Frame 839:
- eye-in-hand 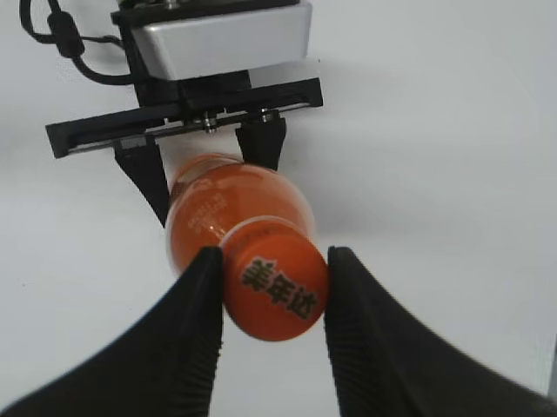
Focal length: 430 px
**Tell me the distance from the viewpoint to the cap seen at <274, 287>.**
11 cm.

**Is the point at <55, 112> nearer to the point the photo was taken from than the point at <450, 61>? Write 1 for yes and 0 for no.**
1

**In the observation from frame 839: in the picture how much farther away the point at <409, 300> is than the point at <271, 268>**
27 cm.

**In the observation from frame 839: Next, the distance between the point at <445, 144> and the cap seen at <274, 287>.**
31 cm.

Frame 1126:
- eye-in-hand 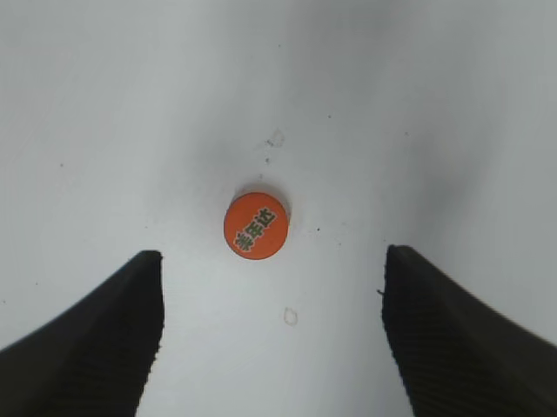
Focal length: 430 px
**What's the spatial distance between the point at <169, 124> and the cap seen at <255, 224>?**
6 cm.

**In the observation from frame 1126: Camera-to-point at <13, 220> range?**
19 cm.

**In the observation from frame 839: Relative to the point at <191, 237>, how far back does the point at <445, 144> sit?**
23 cm.

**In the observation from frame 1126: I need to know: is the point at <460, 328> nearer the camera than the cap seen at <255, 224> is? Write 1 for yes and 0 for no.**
1

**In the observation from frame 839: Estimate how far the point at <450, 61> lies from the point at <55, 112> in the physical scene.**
31 cm.

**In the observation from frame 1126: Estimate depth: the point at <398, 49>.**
18 cm.

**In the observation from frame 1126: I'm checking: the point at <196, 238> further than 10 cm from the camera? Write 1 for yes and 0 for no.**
1

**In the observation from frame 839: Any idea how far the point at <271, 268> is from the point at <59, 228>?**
26 cm.

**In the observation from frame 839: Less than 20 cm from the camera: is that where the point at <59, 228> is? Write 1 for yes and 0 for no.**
0

